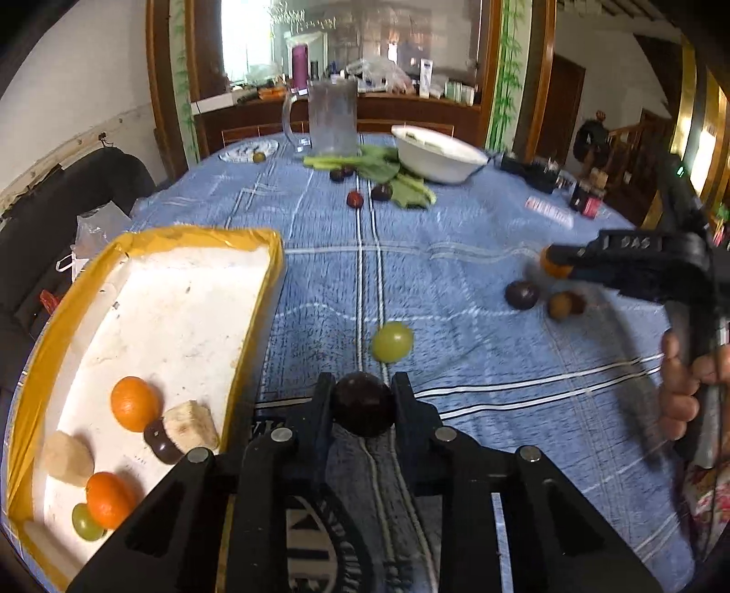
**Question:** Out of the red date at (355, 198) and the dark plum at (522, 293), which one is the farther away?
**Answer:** That's the red date.

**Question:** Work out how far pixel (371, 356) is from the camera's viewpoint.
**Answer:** It's roughly 175 millimetres from the lens.

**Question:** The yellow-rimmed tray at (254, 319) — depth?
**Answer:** It's about 146 millimetres away.

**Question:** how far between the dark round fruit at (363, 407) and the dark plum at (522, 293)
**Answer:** 166 millimetres or so.

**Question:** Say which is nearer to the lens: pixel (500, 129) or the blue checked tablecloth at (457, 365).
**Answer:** The nearer one is the blue checked tablecloth at (457, 365).

